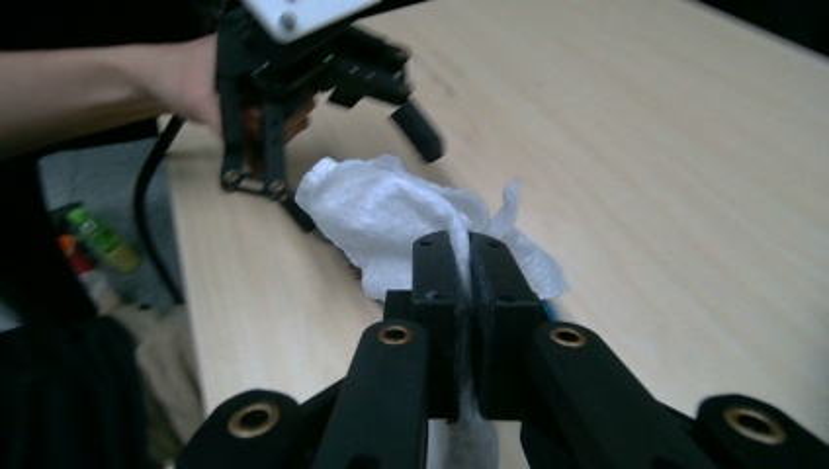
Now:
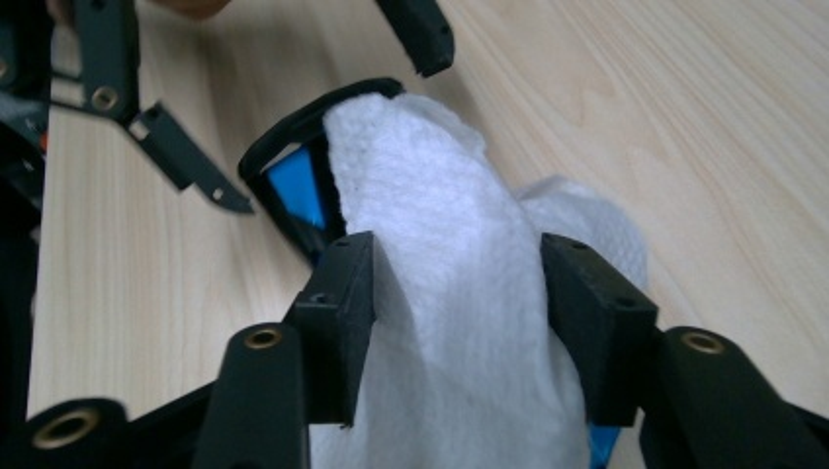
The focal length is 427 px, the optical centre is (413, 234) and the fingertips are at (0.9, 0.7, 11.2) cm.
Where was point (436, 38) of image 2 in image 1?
[432, 142]
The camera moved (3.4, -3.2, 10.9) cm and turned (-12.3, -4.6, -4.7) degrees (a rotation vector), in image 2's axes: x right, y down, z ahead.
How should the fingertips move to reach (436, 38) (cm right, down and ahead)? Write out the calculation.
Same point in image 1: (432, 142)
Lens distortion: small
Without the rotation = (432, 142) rotated by (12.3, 4.6, 4.7) degrees = (481, 42)
Shift in x = 481 - 436 = 45 px
Pixels from centre = 481 - 413 = 68 px
Depth = (focal length * move right - pixels from centre * move ahead) / shift = (427 * 3.4 - 68 * 10.9) / 45 = (1451.8 - 741.2) / 45 = 710.6 / 45 = 15.8 cm
Right of the camera = (x - centre x) * depth / focal length = (436 - 413) * 15.8 / 427 = 0.9 cm
Down from the camera = (y - centre y) * depth / focal length = (38 - 234) * 15.8 / 427 = -7.3 cm
Offset = (right, down, depth) - fingertips = (0.9, -7.3, 15.8) - (0.9, 0.7, 11.2) = (0.0, -8.0, 4.6) cm
Between the fingers? no
